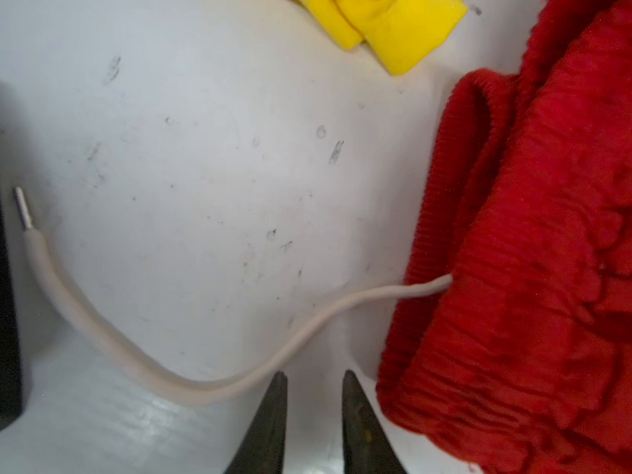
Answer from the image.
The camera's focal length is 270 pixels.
Could you work out the distance between the white drawstring seen at (x=108, y=332) and the yellow shorts seen at (x=408, y=32)? Round it.

6 inches.

I'm wondering how far the spot at pixel (x=595, y=104) is from the spot at pixel (x=433, y=207). Round it.

2 inches.

How far into the scene is the red waistband seen at (x=469, y=287), counting from the camera? Round it.

3 inches.

How far from the spot at pixel (x=149, y=133) is the red waistband seen at (x=469, y=287)? Round it.

5 inches.

How far apart are the spot at pixel (x=418, y=35) and the spot at pixel (x=226, y=212) in real space, point to point? Round it.

4 inches.

Check whether the distance from the camera to the white drawstring seen at (x=108, y=332) exceeds 2 inches. Return a boolean.

True

distance from camera to the yellow shorts seen at (x=408, y=32)? Round it.

4 inches.

